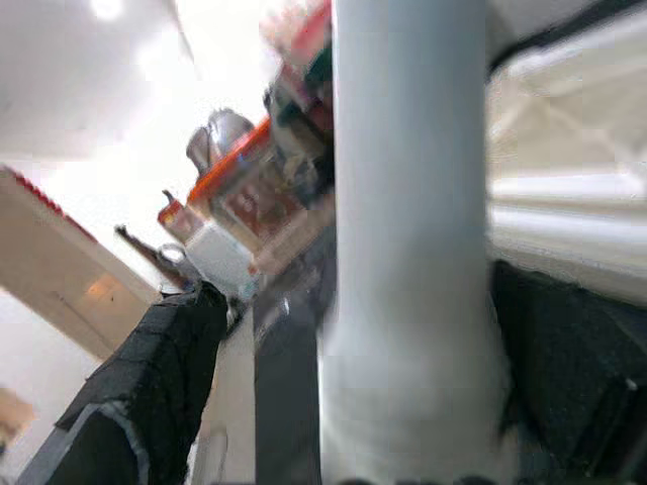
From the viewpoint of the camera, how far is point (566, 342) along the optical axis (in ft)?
0.231

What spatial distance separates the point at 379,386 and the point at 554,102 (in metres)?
0.524

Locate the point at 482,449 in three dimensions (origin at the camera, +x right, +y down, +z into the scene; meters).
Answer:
(0.030, 0.040, 0.079)

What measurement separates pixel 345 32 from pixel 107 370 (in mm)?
71

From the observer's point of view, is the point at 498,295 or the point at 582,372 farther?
the point at 498,295

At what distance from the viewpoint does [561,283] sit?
76 millimetres

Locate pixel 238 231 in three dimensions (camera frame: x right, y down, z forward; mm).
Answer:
(-279, -32, 1277)

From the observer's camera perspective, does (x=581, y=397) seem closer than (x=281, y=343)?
Yes

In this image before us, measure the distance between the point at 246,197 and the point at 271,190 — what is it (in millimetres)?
78

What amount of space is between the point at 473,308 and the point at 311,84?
101.0 cm

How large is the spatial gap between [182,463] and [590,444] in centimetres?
6.9

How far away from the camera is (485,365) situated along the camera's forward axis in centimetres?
8.0

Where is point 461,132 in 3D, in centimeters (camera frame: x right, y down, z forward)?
(2.3, -1.9, 7.2)

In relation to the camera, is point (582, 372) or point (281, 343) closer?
point (582, 372)

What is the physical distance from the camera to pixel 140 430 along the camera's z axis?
62mm

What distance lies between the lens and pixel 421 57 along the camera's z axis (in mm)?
69

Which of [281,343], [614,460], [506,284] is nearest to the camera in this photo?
[614,460]

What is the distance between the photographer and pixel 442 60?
70mm

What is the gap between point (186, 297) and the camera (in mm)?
87

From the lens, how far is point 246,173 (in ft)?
4.028

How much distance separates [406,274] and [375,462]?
39 mm

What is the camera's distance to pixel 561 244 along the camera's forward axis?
0.306 metres

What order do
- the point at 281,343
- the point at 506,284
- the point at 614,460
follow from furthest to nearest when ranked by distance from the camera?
the point at 281,343
the point at 506,284
the point at 614,460
